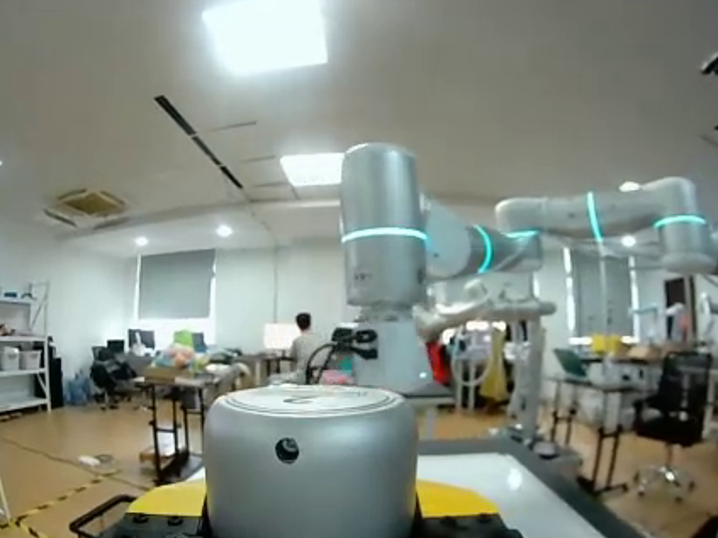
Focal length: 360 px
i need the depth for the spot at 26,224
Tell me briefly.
It's 3.30m away.
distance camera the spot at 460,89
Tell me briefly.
2.24m or so.
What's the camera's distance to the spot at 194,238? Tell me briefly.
Roughly 4.87m from the viewpoint.
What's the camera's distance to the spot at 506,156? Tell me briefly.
It's about 3.14m away.
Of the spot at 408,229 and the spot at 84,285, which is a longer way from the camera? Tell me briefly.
The spot at 84,285 is deeper.
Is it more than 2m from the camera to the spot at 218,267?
Yes
